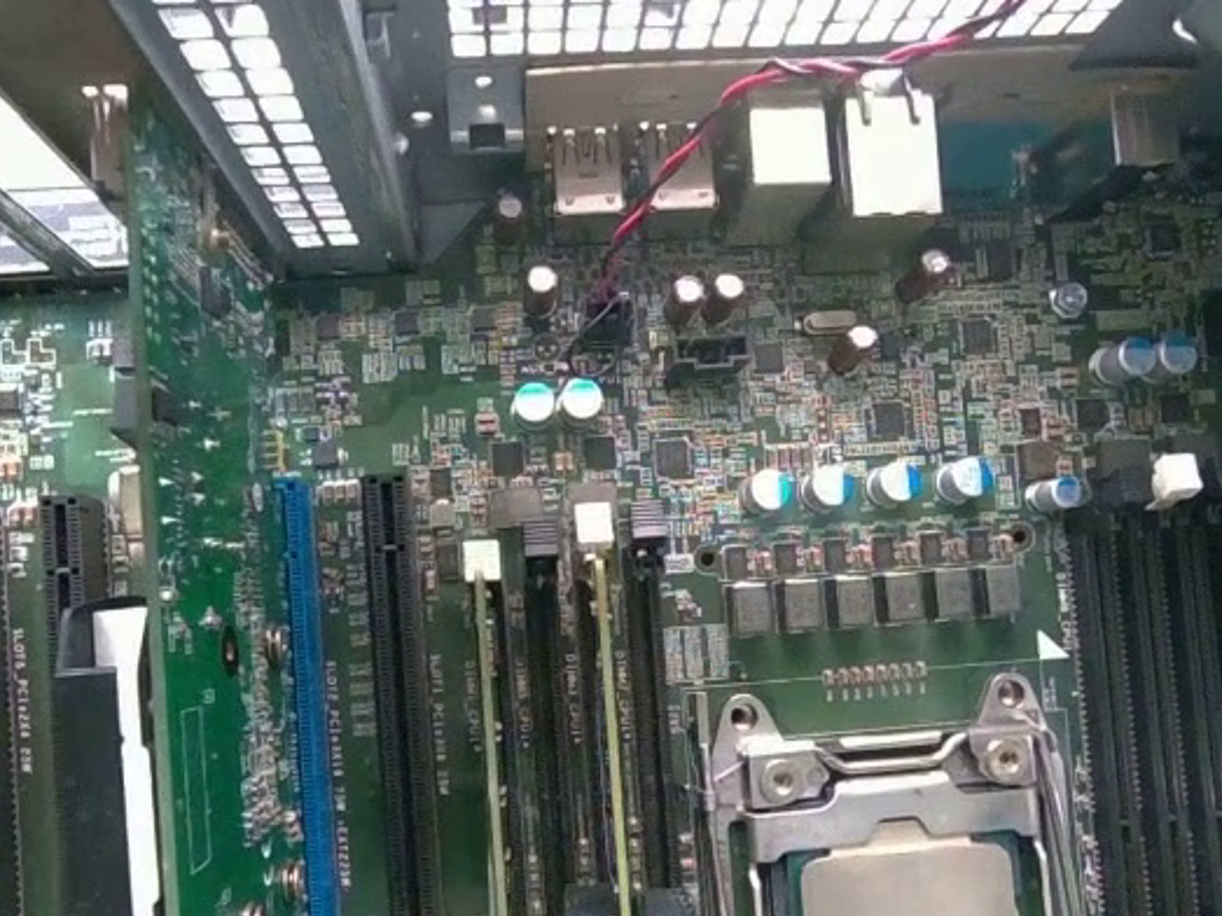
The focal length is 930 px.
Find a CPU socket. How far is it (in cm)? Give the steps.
Position in the image: (910, 900)
Edge pixels: (716, 897), (1077, 869)
Size in pixels = √((1077 - 716)² + (897 - 869)²) = 362 px
Actual size ≈ 7.5 cm
Distance from the camera = focal length × actual size / size in pixels = 930 × 7.5 / 362 = 19.3 cm
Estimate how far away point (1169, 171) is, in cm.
19.5
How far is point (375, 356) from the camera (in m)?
0.188
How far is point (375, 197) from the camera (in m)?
0.158
